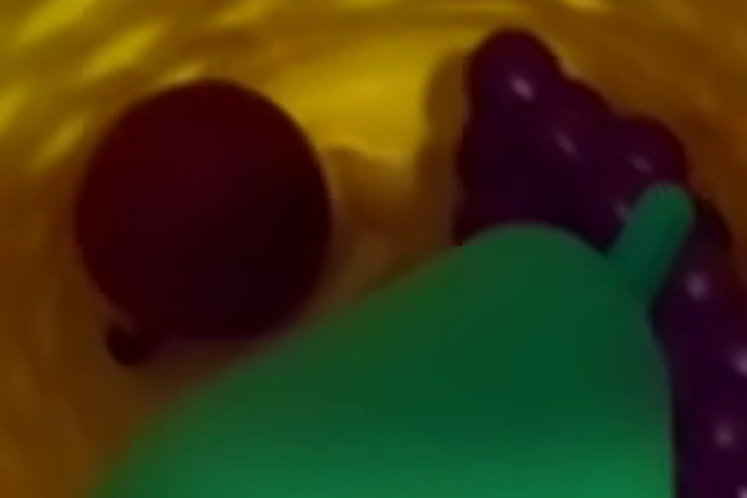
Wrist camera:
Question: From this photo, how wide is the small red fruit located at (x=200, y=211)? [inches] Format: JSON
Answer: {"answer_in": 1.9}

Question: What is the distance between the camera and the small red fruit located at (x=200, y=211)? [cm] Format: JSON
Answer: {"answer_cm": 21.5}

